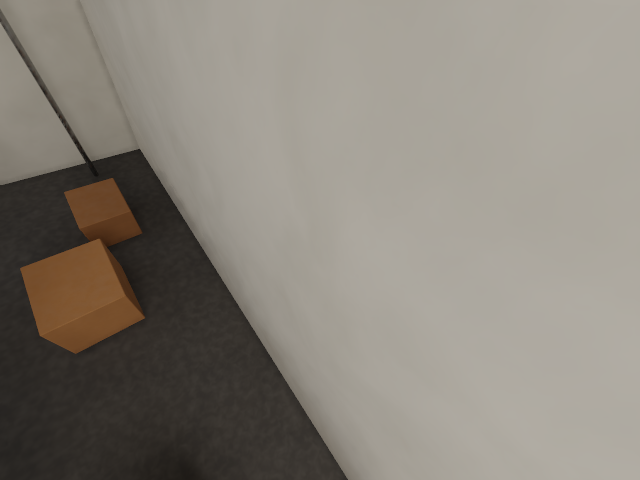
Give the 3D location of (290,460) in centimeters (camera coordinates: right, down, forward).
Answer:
(-15.6, 116.9, 155.3)

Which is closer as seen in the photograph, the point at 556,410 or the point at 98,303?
the point at 556,410

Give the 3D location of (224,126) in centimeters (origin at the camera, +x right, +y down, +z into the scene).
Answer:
(-25.7, -30.6, 79.0)

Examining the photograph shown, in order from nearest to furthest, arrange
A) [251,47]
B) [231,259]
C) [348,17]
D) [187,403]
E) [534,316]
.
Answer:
[534,316] < [348,17] < [251,47] < [231,259] < [187,403]

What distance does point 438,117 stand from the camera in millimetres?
304

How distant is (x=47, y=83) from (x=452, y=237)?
2.76 m

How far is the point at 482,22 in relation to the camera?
0.24 m

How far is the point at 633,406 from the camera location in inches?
10.81

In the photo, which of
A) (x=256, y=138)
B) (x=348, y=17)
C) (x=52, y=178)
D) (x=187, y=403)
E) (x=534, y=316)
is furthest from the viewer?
(x=52, y=178)

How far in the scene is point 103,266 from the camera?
1639 mm

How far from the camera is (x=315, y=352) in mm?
1021

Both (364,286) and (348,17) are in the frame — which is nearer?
(348,17)

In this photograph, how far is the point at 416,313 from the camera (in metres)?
0.47

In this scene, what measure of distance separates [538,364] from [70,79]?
2.88m

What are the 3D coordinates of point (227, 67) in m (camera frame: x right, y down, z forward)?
(-0.199, -0.371, 0.630)

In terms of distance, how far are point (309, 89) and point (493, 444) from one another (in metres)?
0.62

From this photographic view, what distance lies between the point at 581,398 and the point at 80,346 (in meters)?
2.14

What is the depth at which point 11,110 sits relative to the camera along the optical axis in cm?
195.0

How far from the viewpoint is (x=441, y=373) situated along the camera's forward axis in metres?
0.49

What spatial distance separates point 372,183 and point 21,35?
253.4cm

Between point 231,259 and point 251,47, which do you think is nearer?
point 251,47

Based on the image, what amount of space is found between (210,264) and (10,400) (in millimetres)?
1199

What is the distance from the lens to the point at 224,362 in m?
1.77
